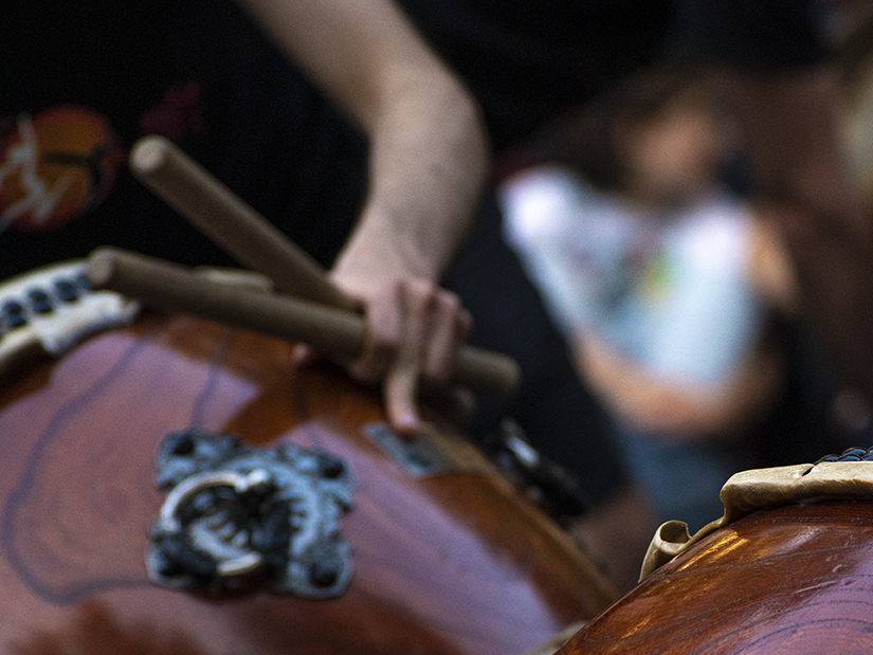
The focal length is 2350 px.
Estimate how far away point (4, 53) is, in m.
1.929
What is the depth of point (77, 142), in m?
1.987
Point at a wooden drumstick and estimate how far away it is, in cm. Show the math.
Location: (271, 314)
Opposite edges: (86, 262), (519, 381)
Size in pixels = √((519 - 86)² + (381 - 262)²) = 449 px
Actual size ≈ 33.0 cm
Distance = focal length · actual size / size in pixels = 2350 · 33.0 / 449 = 172.7 cm
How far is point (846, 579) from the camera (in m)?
1.346
